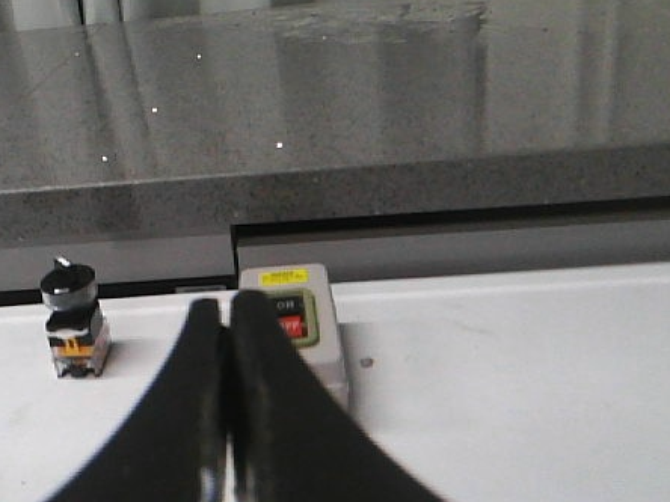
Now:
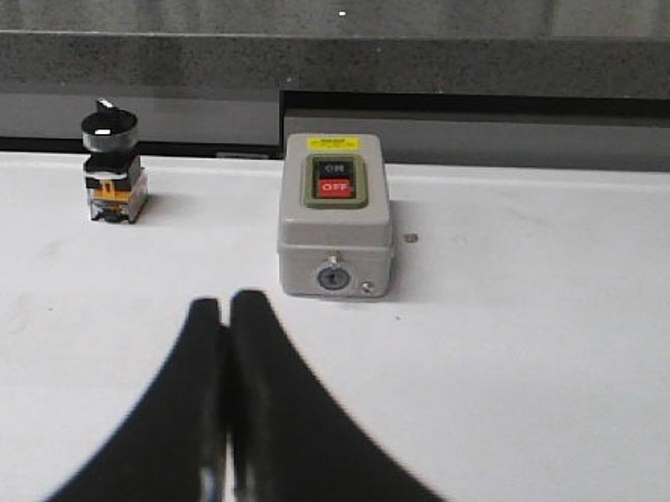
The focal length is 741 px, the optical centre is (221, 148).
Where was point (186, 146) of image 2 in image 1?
[145, 285]
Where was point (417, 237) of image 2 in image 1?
[371, 361]
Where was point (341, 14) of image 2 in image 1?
[279, 145]
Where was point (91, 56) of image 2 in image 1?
[45, 211]
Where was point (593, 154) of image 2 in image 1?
[527, 256]
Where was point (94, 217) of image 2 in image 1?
[60, 374]
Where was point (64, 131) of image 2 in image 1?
[24, 282]
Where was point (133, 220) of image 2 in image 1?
[99, 373]
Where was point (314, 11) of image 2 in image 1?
[254, 144]
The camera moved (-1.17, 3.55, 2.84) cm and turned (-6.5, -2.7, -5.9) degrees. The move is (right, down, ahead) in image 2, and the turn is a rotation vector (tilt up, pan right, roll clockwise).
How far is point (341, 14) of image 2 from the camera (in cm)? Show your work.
Same point in image 1: (279, 145)
Lens distortion: small
With the camera's turn undone = (279, 145) rotated by (6.5, 2.7, 5.9) degrees = (319, 68)
Parallax in y = 68 - 14 = 54 px
Pixels from centre = 68 - 148 = -80 px
Depth = (focal length * move down - pixels from centre * move ahead) / parallax = (741 * 3.55 - (-80) * 2.84) / 54 = (2630.55 - (-227.2)) / 54 = 2857.75 / 54 = 52.9 cm
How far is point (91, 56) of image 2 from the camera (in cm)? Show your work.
Same point in image 1: (45, 211)
Lens distortion: small
With the camera's turn undone = (45, 211) rotated by (6.5, 2.7, 5.9) degrees = (81, 110)
Parallax in y = 110 - 56 = 54 px
Pixels from centre = 110 - 148 = -38 px
Depth = (focal length * move down - pixels from centre * move ahead) / parallax = (741 * 3.55 - (-38) * 2.84) / 54 = (2630.55 - (-107.92)) / 54 = 2738.47 / 54 = 50.7 cm
